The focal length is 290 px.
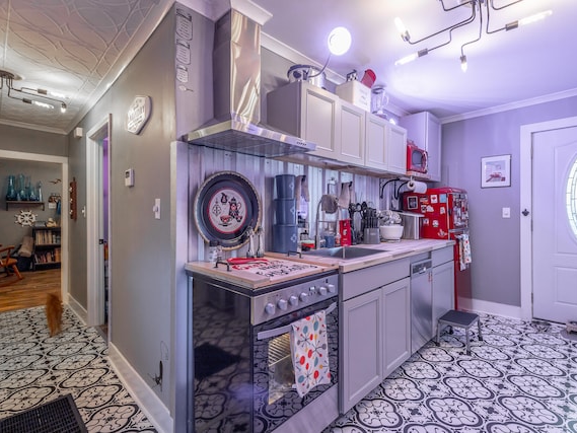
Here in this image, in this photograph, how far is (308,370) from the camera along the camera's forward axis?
1455 millimetres

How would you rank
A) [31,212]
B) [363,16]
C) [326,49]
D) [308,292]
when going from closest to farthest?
[308,292]
[363,16]
[326,49]
[31,212]

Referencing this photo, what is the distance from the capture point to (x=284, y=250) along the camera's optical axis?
2.11 m

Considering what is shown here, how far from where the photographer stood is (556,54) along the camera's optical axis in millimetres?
2468

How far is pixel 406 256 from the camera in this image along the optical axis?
7.44ft

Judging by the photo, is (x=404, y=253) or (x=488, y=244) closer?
(x=404, y=253)

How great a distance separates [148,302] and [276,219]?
1028 mm

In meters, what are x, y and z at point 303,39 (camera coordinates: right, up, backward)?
(0.11, 1.33, -2.20)

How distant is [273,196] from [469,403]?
6.32ft

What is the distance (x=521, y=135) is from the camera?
345 cm

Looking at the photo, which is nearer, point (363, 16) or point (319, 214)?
point (363, 16)

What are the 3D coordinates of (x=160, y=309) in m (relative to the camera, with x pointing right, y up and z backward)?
(-0.79, -0.58, -1.82)

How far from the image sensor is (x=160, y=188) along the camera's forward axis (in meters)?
1.81

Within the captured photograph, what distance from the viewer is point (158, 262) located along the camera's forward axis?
1.85m

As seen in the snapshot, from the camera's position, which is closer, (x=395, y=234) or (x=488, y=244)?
(x=395, y=234)

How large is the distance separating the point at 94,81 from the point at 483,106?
4.28 metres

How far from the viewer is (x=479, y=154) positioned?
3.74 metres

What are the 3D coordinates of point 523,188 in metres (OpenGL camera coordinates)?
(2.75, 0.33, -3.43)

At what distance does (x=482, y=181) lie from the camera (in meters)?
3.72

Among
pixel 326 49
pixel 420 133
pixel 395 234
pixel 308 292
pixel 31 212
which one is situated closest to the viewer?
pixel 308 292

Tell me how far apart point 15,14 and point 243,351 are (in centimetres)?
247

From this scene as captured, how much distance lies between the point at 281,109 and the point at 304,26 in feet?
1.90

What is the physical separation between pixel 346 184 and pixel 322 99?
34.6 inches
